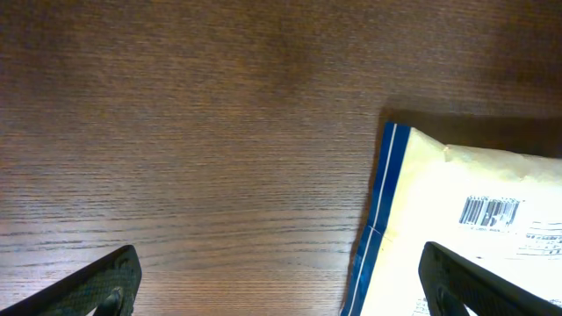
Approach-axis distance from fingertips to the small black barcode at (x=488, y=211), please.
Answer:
46 mm
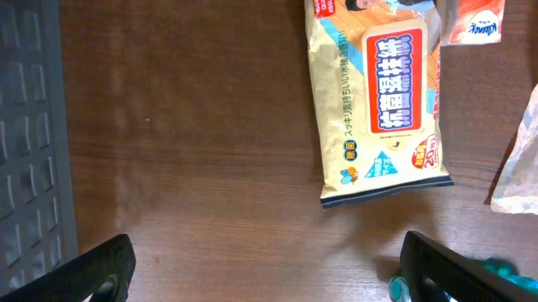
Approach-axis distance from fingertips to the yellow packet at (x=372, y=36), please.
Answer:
177 mm
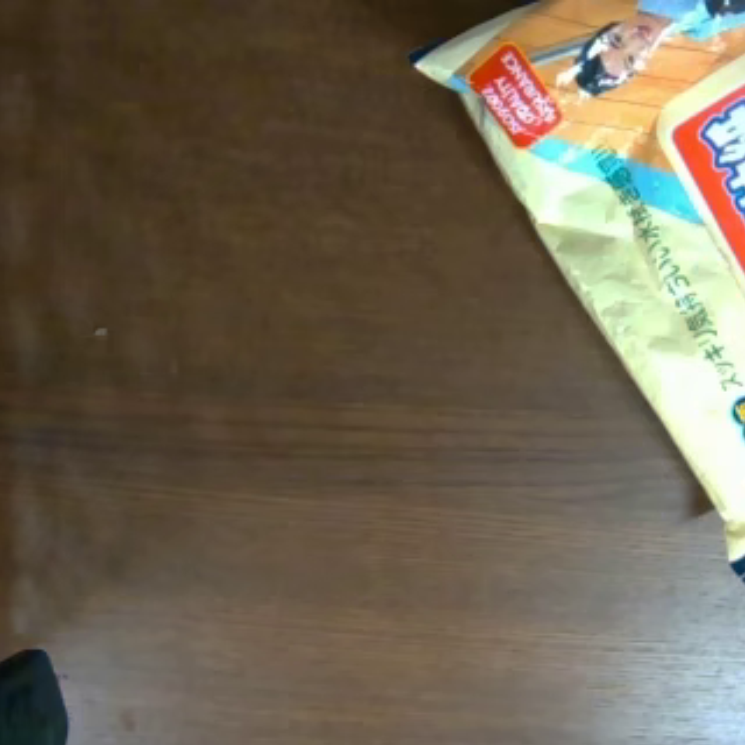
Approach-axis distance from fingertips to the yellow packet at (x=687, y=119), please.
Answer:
178 mm
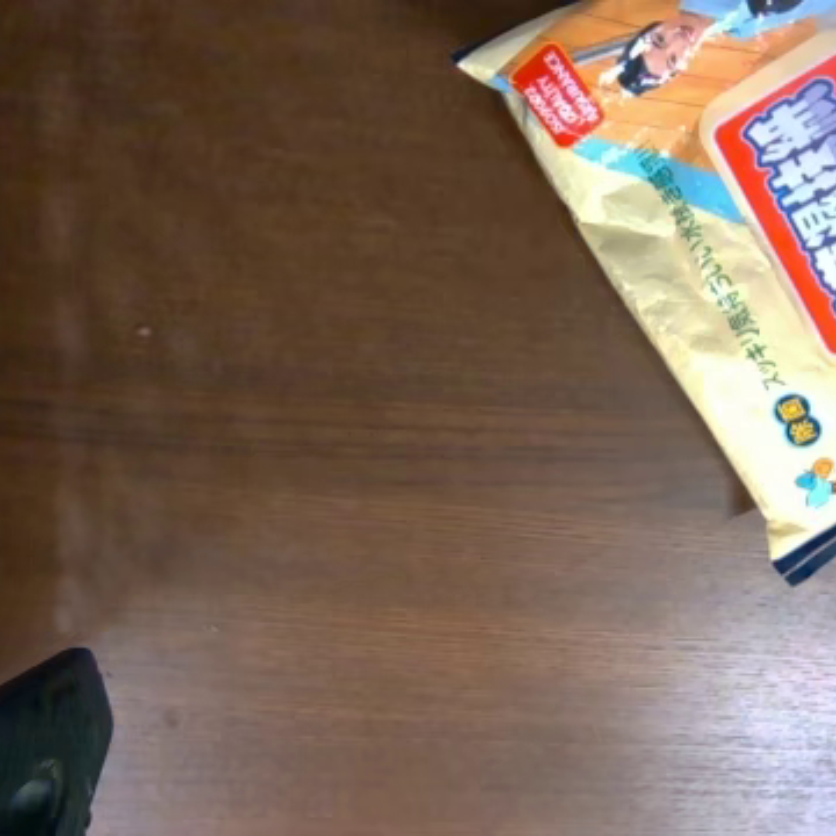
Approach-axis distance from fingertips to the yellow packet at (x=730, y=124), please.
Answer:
178 mm
